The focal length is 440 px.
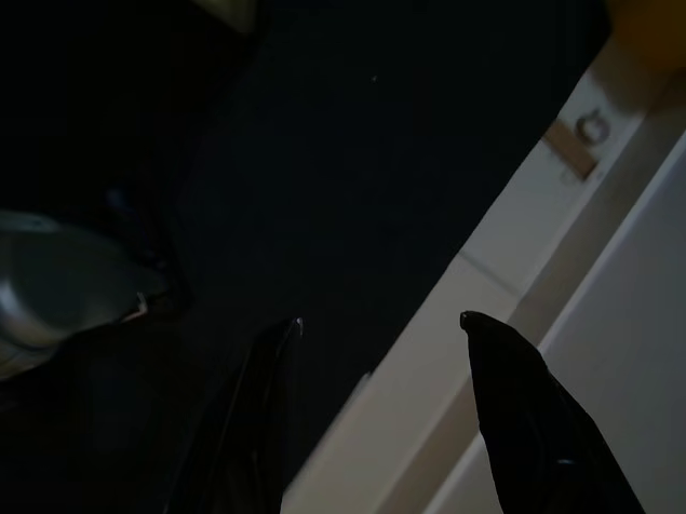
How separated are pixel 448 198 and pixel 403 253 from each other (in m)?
0.111

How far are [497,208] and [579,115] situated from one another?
214 millimetres

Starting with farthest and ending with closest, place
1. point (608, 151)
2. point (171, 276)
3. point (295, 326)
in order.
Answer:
point (608, 151), point (171, 276), point (295, 326)

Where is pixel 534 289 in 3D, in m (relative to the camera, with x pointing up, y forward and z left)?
(-0.053, 0.707, -0.310)

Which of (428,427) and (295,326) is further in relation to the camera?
(428,427)

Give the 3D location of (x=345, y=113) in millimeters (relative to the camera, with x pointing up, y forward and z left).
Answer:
(202, 615, -3)

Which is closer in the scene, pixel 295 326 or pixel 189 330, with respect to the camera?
pixel 295 326

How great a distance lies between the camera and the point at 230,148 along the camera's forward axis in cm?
58.8

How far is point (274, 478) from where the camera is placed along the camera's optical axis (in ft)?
0.253

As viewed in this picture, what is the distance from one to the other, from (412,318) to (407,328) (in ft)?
0.058

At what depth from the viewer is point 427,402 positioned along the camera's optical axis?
682 millimetres

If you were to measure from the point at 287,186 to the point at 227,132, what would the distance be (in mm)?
108

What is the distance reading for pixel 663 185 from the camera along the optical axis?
2.077 feet

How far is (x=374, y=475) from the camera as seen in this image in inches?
26.26

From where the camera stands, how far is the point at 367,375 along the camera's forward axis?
65.4 centimetres

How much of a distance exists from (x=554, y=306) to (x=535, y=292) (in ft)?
0.126

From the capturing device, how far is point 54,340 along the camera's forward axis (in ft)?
0.937

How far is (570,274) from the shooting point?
2.243 ft

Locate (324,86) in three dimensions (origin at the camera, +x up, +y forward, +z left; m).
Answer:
(0.238, 0.607, 0.026)

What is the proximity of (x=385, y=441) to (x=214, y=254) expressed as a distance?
0.380 metres

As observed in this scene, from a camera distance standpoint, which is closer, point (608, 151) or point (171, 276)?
point (171, 276)

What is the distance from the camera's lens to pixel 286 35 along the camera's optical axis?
59.0 centimetres

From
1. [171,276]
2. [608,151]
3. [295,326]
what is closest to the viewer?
[295,326]
